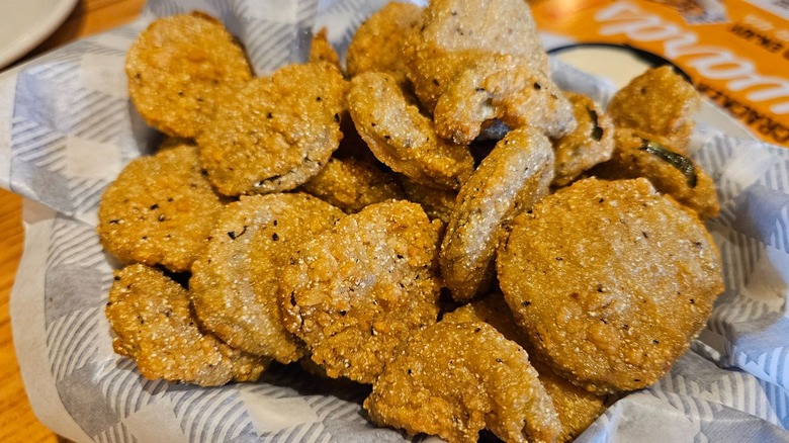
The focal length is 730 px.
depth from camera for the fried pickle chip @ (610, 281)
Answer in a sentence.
That's 0.142 m.
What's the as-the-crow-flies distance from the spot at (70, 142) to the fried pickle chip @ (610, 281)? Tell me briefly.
Around 0.136 m.
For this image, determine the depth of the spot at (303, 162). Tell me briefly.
Around 0.162 m.
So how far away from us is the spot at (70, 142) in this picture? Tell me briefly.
Somewhere near 0.185 m.
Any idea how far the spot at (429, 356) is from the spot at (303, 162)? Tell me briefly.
Straight line: 0.052 m.
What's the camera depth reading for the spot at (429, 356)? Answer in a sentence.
It's 0.143 m away.
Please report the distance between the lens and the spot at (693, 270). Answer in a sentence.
It's 0.146 m away.
